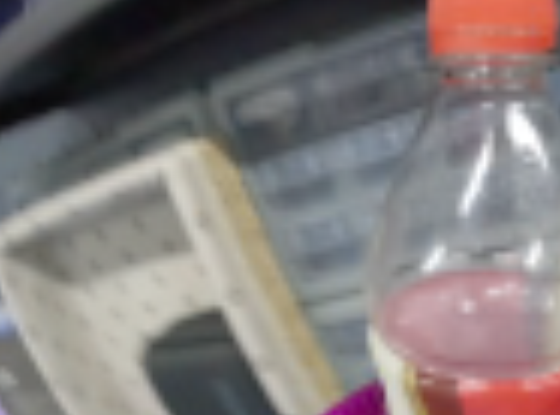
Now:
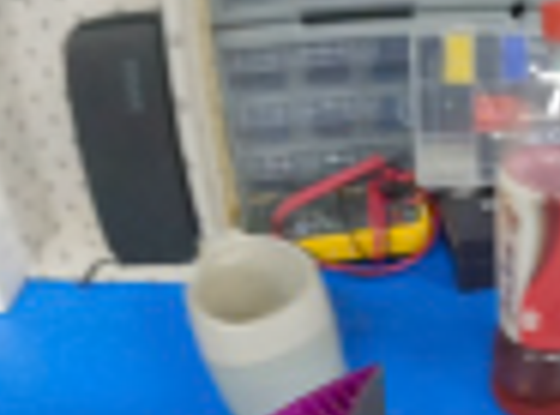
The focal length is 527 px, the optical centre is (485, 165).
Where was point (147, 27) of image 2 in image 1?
[225, 347]
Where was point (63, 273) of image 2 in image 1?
out of view
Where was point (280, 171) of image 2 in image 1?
out of view
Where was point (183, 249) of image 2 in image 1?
out of view
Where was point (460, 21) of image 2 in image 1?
out of view
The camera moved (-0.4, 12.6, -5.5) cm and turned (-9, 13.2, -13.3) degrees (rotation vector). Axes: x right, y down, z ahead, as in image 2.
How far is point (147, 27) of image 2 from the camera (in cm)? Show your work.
Same point in image 1: (225, 347)
Lens distortion: too large to triangulate
Estimated depth ≈ 31.3 cm
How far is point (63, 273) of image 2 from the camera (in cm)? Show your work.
Same point in image 1: out of view, so can't triangulate
Estimated depth ≈ 38.5 cm
